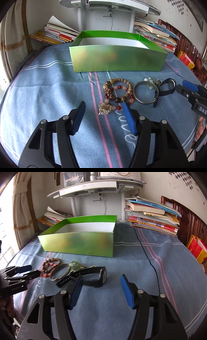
Q: Can you tell me whether the point at (78, 244) or the black watch at (95, 276) is closer to the camera?
A: black watch at (95, 276)
Q: Compared with the point at (108, 194), is the point at (160, 282) closer to the camera?
A: Yep.
Q: From the camera's point of view, is the point at (165, 264) or the point at (51, 264) farther away?
A: point at (51, 264)
Q: Please report the distance between the lens and the point at (143, 283). [centimetres] Leave out the unit.
A: 14.6
Q: What is the distance between the point at (127, 224) and the black watch at (95, 276), measured point to point? [centimetres] Leave out the unit.
A: 34.6
Q: The point at (143, 283) and the point at (165, 264): distance? [centimetres] Leave out the unit.
A: 10.1
Q: Compute the depth of the point at (127, 224) in camera coordinates. [centimetres] Leave out the unit.
A: 39.6
Q: Roughly how far is the point at (160, 282) from the point at (78, 244) in the actual scene? [centimetres] Leave out the unit.
A: 22.8
